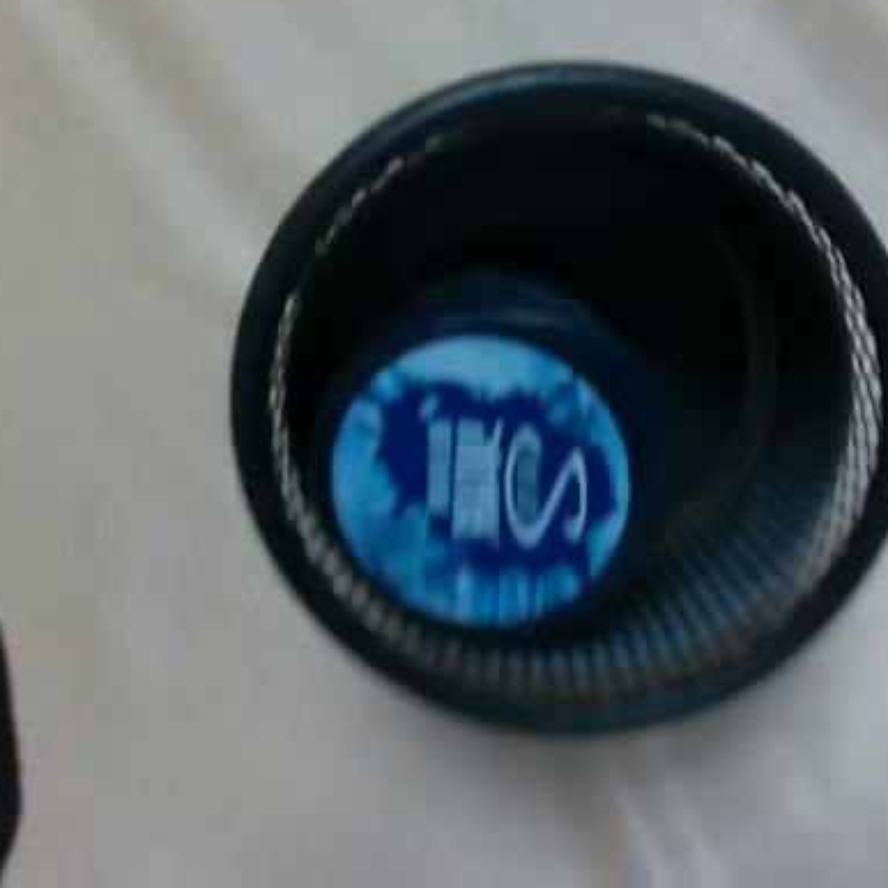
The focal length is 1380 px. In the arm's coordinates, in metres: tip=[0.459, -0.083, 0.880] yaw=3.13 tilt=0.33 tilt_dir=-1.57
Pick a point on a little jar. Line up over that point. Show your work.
Little jar: pixel (477, 477)
Going straight down, the gripper lands at: (529, 545)
Offset right in the image ≈ -0.007 m
Offset up in the image ≈ 0.009 m
Image right, in the arm's axes = (cos(yaw), sin(yaw)) = (cos(3.13), sin(3.13)) = (-1.000, 0.012)
Image up, in the arm's axes = (-sin(yaw), cos(yaw)) = (-0.012, -1.000)
Move = offset right · image right + offset up · image up = -0.007 · (-1.000, 0.012) + 0.009 · (-0.012, -1.000) = (0.007, -0.009) m
Goal = tip + move = (0.459, -0.083) + (0.007, -0.009) = (0.466, -0.092) m
Length of the move = √(0.007² + (-0.009)²) = 0.011 m
Already lined up (within 0.02 m)? 0.011 < 0.02, so yes
